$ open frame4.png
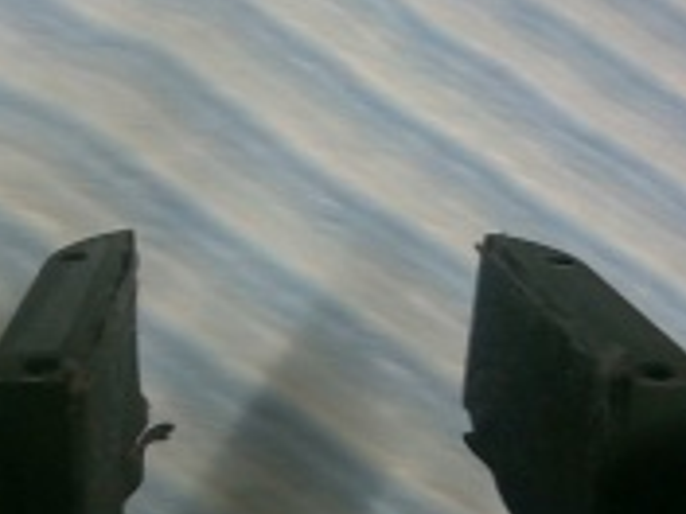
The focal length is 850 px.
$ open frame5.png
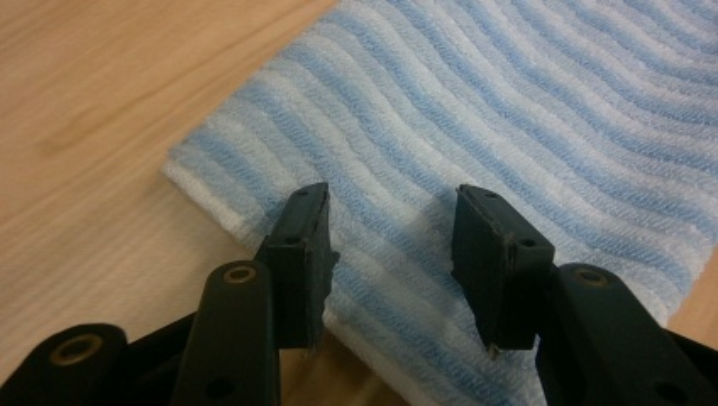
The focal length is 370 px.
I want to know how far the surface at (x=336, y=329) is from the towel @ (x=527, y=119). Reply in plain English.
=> Around 10.6cm.
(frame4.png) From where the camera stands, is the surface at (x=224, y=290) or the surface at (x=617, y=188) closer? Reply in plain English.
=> The surface at (x=224, y=290) is the nearer one.
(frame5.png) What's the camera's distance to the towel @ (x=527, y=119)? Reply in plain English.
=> Roughly 14.0cm.
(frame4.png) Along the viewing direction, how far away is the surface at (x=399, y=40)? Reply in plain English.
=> Estimated at 15.8cm.
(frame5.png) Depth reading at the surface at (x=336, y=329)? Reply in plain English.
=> That's 9.6cm.
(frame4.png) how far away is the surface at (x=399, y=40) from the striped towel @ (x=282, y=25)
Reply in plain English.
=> Roughly 2.2cm.
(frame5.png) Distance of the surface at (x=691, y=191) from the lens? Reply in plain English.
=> Somewhere near 13.1cm.
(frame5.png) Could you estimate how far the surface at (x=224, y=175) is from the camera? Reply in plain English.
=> Around 11.4cm.
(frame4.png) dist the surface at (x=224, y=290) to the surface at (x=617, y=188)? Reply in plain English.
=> Approximately 7.7cm.
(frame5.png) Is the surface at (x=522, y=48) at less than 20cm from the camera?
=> Yes
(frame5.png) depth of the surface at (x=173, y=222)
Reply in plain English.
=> I'd estimate 11.3cm.
